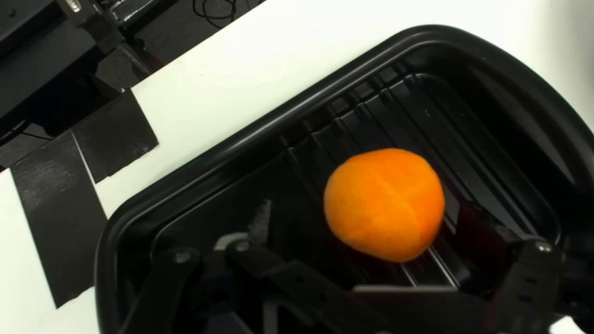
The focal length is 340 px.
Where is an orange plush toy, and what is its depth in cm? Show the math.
Location: (384, 202)
Opposite edges: (327, 182), (441, 220)
Span in the image = sqrt((441 - 327)**2 + (220 - 182)**2) = 120 px
Actual span ~ 5.4 cm
Distance from the camera = focal length * actual span / span in the image = 340 * 5.4 / 120 = 15.3 cm
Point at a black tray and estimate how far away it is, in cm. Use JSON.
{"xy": [436, 96], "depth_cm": 20.0}
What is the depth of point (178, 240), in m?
0.202
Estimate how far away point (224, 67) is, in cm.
22.8
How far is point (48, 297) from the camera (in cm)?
21.0
